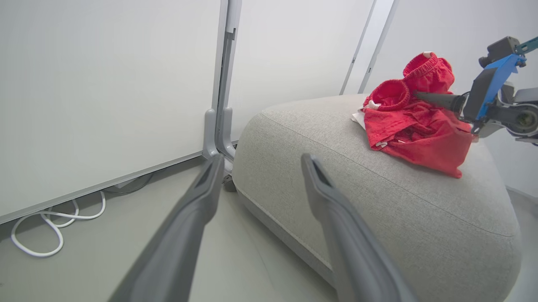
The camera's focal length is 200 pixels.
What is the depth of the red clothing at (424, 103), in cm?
34.6
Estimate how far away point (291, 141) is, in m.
0.431
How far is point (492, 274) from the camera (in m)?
0.252
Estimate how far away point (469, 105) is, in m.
0.270
